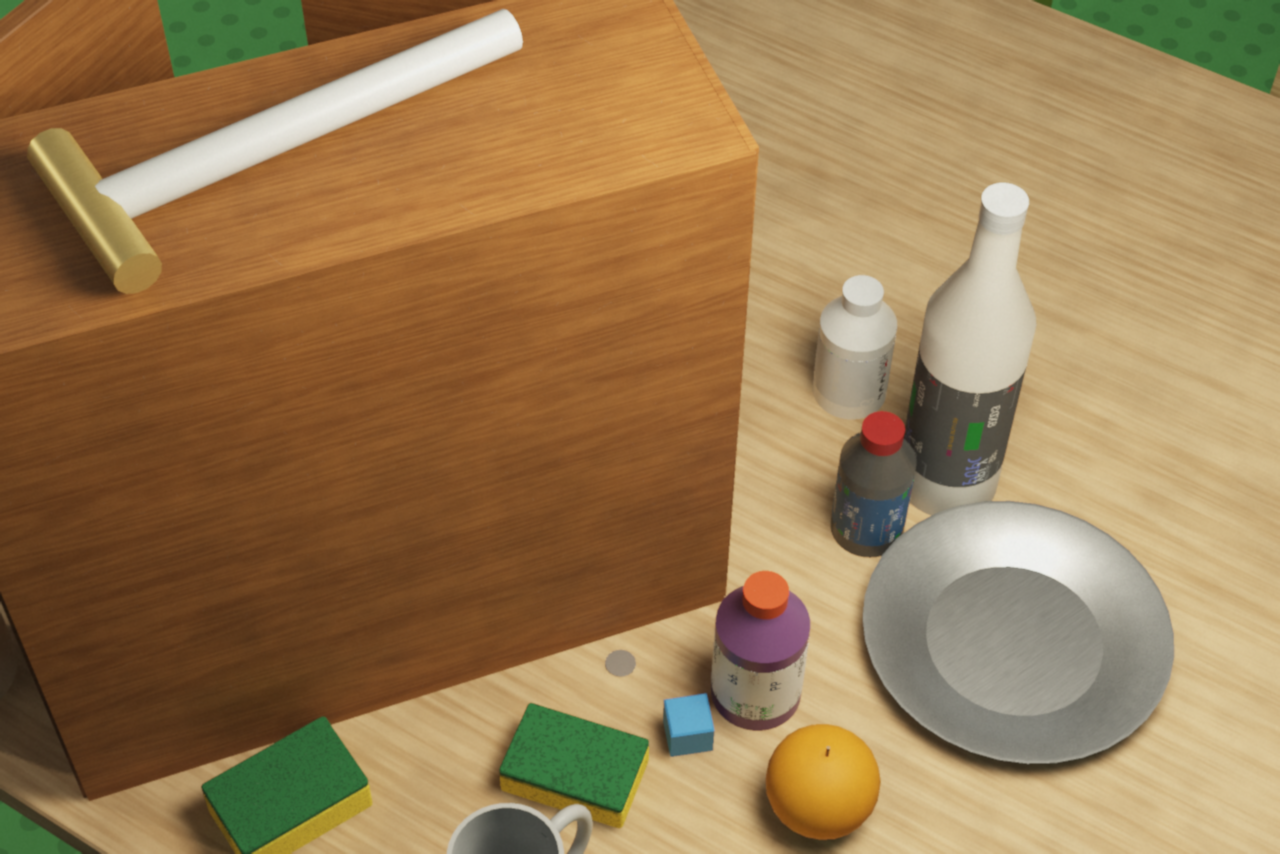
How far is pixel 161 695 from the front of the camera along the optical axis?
134.1 centimetres

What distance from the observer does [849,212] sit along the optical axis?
1749mm

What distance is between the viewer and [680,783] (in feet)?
4.646

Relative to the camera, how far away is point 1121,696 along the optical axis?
56.95 inches

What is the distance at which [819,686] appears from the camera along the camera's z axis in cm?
146.4

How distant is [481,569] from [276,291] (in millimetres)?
325

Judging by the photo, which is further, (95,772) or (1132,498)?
(1132,498)

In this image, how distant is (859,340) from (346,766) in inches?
19.24

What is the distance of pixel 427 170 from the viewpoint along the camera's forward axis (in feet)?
3.751

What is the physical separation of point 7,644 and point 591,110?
59.3 centimetres

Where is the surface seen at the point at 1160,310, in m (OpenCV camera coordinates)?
(0.421, -0.094, 1.684)

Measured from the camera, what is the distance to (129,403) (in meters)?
1.122

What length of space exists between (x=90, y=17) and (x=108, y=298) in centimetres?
26.3

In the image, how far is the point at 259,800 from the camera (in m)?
1.366

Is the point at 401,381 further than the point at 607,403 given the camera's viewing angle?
No

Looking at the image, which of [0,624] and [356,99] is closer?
[356,99]

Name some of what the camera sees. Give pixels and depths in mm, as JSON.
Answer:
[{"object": "bottle", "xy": [759, 653], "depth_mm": 1370}]

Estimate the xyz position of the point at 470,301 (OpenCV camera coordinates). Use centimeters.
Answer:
(-9.5, -7.0, 116.0)
